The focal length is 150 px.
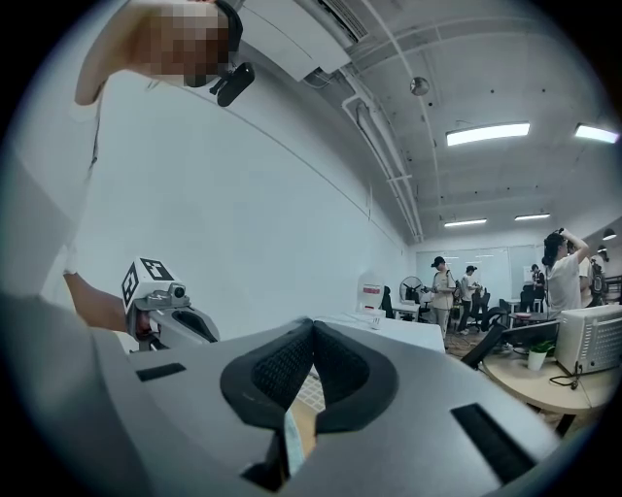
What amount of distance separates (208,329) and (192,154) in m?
0.89

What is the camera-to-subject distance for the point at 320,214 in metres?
1.31

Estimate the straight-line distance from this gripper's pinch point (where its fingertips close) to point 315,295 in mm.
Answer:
1152

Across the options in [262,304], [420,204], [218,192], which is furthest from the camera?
[420,204]

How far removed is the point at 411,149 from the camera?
2.27m

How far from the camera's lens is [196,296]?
1.944 feet

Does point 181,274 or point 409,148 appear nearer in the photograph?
point 181,274

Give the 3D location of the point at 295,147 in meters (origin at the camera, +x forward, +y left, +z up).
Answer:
(1.122, 0.149, 0.902)

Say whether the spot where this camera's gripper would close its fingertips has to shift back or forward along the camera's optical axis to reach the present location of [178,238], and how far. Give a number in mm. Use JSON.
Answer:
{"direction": "forward", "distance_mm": 439}

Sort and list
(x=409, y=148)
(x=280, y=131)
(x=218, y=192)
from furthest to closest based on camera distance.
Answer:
(x=409, y=148)
(x=280, y=131)
(x=218, y=192)

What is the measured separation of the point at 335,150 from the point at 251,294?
181.7 centimetres

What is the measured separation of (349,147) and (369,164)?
2.589 feet

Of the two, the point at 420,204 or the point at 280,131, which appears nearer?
the point at 280,131

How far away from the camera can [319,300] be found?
1.24 metres

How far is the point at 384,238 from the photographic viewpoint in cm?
269.7

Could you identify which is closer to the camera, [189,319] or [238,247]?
[189,319]

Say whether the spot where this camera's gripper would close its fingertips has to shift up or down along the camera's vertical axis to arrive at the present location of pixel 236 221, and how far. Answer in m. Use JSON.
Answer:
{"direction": "up", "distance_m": 0.214}

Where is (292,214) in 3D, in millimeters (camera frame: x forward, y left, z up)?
(1070, 157, 270)

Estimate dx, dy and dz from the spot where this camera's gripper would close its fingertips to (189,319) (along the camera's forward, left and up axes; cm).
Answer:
(7.4, 19.2, -5.9)

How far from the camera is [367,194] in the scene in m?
2.23

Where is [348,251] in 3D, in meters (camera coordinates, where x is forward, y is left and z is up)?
(1.636, -0.401, -0.021)

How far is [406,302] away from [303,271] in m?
3.32

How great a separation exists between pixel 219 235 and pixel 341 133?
7.063 ft

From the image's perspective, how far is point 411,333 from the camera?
40.4 centimetres

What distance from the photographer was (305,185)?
118.8cm

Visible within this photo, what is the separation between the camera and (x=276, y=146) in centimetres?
97.7

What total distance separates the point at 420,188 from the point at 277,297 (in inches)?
176.04
